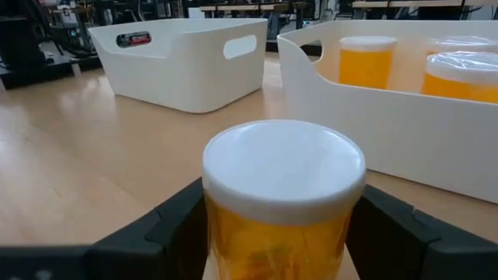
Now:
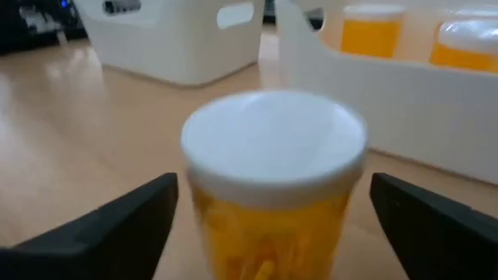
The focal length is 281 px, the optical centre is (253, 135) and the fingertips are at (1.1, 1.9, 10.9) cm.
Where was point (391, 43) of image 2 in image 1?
[385, 71]
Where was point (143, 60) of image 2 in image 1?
[154, 90]
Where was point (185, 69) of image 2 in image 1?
[193, 98]
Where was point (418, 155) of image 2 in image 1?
[410, 174]
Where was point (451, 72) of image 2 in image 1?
[436, 99]
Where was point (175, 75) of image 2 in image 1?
[184, 103]
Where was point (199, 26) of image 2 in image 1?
[207, 58]
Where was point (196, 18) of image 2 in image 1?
[204, 52]
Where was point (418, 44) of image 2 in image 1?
[410, 71]
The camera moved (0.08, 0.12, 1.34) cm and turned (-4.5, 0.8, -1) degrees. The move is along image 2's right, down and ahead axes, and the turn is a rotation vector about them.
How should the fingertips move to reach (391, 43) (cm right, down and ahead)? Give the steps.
Match in image 1: (385, 71)
Lens distortion: small
With the camera's turn undone = (385, 71) rotated by (4.5, -0.8, 1) degrees = (384, 50)
Disparity in x = 384 - 391 = -7 px, too small to triangulate
Depth ≈ 21.7 cm
Right of the camera ≈ 10.8 cm
Down from the camera ≈ -7.2 cm
From the fingertips = (right, down, depth) - fingertips = (10.8, -7.2, 21.7) - (1.1, 1.9, 10.9) = (9.7, -9.1, 10.8) cm
Would closing now pinch that exact spot? no
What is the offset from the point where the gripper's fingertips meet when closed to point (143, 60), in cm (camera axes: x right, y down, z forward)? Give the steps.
Match in image 1: (154, 90)
Lens distortion: small
With the camera's turn undone = (154, 90) rotated by (4.5, -0.8, 1) degrees = (149, 65)
Disparity in x = 149 - 143 = 6 px, too small to triangulate
Depth ≈ 29.1 cm
Right of the camera = (x - centre x) * depth / focal length = (143 - 253) * 29.1 / 281 = -11.4 cm
Down from the camera = (y - centre y) * depth / focal length = (60 - 135) * 29.1 / 281 = -7.8 cm
From the fingertips = (right, down, depth) - fingertips = (-11.4, -7.8, 29.1) - (1.1, 1.9, 10.9) = (-12.5, -9.7, 18.2) cm
Would closing now pinch that exact spot? no
